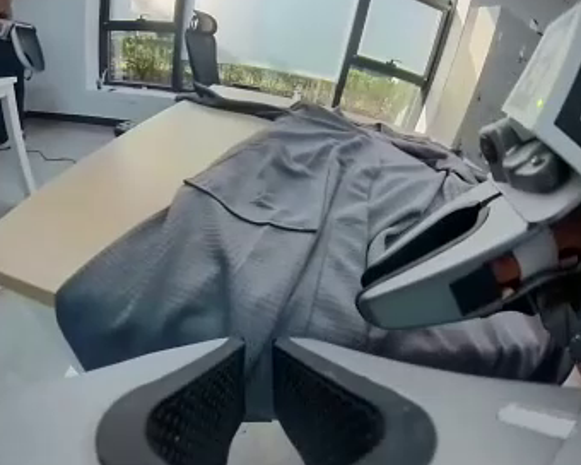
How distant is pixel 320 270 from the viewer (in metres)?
0.205

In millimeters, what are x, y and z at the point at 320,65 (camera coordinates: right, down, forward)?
(335, -1633, 2266)

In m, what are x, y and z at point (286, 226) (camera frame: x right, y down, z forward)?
(-0.004, -0.005, 0.234)

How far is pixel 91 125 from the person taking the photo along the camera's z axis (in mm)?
2055

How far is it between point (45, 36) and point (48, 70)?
1.201ft

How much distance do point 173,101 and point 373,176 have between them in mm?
2337

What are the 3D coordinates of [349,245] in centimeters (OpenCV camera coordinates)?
(5.5, 1.2, 24.1)

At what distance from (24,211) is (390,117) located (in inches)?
121.20

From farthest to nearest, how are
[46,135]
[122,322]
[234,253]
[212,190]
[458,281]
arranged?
[46,135], [212,190], [234,253], [122,322], [458,281]

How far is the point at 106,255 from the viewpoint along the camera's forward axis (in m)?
0.159

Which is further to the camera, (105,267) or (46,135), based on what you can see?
(46,135)

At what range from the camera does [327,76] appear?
7.646ft

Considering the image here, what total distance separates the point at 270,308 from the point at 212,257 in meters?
0.058

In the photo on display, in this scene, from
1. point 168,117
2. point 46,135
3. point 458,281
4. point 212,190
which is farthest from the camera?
point 46,135

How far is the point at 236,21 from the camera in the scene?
76.58 inches

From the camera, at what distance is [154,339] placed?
14.9 cm

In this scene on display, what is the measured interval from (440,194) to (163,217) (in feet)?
1.416

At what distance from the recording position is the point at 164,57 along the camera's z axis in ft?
6.799

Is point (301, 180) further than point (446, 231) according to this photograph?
Yes

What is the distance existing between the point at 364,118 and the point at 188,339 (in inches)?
38.60

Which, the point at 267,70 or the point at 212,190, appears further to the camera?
the point at 267,70

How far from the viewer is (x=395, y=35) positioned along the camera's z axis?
206.3 centimetres

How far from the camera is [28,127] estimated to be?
173.2 cm
